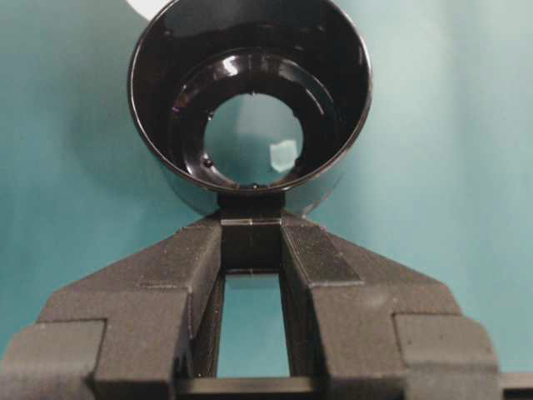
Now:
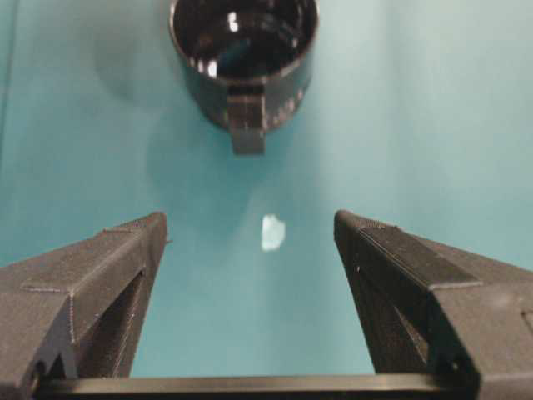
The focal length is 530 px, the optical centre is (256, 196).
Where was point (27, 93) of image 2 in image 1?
out of view
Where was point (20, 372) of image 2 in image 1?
on the gripper
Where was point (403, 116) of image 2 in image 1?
[470, 207]
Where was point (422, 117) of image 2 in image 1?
[496, 208]
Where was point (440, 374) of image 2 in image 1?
on the gripper
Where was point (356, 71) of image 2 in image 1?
[404, 142]
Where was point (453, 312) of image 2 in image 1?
on the gripper
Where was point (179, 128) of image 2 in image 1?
[164, 224]
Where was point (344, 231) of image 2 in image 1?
on the gripper
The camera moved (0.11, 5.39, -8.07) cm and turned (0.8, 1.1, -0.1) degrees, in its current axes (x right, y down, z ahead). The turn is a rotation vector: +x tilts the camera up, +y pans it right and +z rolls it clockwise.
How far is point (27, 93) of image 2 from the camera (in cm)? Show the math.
Same point in image 1: out of view, so can't triangulate
Depth by eye ≈ 31.7 cm
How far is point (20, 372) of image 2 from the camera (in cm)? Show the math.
Same point in image 1: it moves with the camera, so can't triangulate
Depth by eye ≈ 7.9 cm
